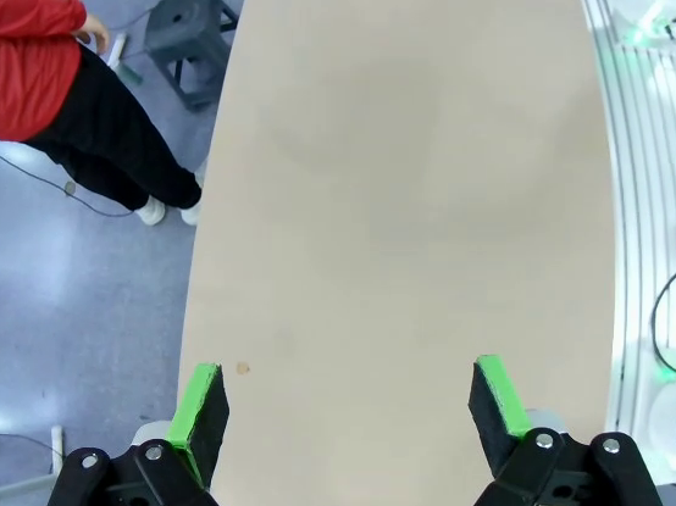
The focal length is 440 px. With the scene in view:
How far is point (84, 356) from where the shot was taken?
167.9cm

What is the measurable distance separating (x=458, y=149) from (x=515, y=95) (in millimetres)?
126

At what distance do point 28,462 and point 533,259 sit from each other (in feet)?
7.817

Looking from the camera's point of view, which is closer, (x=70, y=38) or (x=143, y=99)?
(x=70, y=38)

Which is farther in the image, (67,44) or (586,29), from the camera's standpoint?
(67,44)

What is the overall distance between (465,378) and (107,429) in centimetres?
167.2

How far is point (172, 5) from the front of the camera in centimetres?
137.5

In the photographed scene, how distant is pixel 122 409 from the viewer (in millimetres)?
1604

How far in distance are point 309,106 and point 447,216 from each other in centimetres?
26.4

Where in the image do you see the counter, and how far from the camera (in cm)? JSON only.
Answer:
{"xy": [411, 168], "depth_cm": 59.3}

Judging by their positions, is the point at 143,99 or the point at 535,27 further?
the point at 143,99

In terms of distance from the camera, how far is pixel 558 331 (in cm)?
51.6

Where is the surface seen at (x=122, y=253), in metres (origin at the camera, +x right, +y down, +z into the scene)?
(-0.907, 0.001, 1.717)

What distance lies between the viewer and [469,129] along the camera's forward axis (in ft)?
1.923

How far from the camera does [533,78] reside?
57.9 cm

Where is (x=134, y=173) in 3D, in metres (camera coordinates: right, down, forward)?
(-0.622, -0.241, 1.245)

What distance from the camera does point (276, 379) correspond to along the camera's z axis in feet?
1.900

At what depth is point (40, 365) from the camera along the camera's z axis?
172.6 cm
